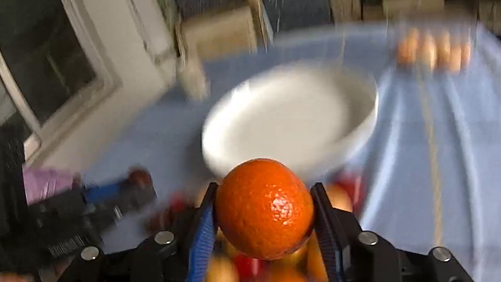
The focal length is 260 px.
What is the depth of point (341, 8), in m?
1.262
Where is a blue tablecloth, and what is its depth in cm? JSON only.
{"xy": [476, 185], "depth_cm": 19.2}
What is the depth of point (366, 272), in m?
0.064
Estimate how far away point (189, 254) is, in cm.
7.1
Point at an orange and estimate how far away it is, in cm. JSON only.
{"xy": [264, 207], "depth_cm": 9.7}
